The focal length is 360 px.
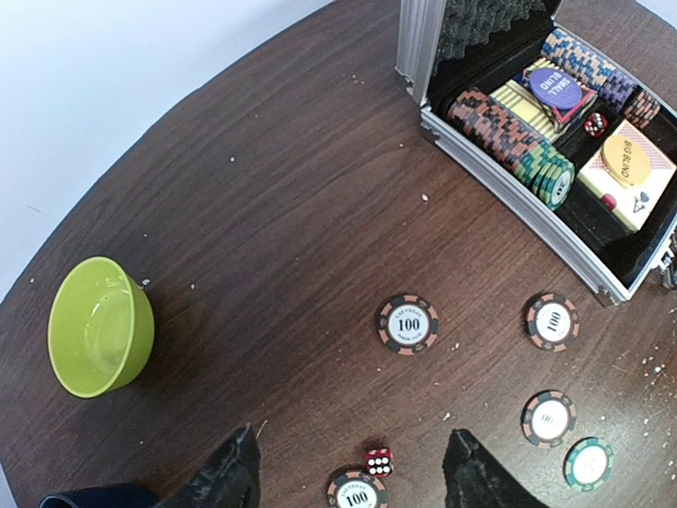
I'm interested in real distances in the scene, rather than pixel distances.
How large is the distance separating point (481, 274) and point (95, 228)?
15.07 inches

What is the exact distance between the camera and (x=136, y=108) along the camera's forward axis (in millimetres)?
331

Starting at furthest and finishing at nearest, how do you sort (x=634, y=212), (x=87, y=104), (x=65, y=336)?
(x=87, y=104) → (x=65, y=336) → (x=634, y=212)

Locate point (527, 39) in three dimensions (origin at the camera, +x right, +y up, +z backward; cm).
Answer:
(16.6, 20.8, -25.6)

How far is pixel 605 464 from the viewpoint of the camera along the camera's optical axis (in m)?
0.179

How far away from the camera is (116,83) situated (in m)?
0.292

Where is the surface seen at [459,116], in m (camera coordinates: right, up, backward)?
(0.084, 0.111, -0.244)

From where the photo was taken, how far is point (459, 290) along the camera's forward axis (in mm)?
240

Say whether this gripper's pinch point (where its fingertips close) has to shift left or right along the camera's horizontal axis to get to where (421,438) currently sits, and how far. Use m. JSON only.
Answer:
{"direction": "right", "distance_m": 0.047}

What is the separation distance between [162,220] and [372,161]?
0.661ft

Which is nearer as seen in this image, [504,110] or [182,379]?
[504,110]

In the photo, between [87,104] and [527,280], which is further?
[87,104]

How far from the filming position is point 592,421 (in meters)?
0.193

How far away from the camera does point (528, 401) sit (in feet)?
0.680

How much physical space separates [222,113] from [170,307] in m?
0.204

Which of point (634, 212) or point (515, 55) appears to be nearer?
point (634, 212)

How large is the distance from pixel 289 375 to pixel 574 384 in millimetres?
202

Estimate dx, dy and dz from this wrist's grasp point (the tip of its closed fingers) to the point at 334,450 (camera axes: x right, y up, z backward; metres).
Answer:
(-0.010, -0.073, -0.126)

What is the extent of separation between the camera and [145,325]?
23.8 cm

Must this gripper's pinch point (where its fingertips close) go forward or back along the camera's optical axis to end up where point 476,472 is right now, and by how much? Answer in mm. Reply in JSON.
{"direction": "back", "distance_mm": 24}

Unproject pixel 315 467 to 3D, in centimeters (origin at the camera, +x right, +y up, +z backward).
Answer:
(-2.2, -13.9, -21.7)

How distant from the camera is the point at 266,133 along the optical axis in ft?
1.027

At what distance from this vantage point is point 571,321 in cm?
21.2

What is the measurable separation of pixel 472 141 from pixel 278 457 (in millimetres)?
270

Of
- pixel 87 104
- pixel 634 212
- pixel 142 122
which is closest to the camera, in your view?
pixel 634 212

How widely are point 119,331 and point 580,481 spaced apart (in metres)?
0.384

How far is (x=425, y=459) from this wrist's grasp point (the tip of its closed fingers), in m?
0.146
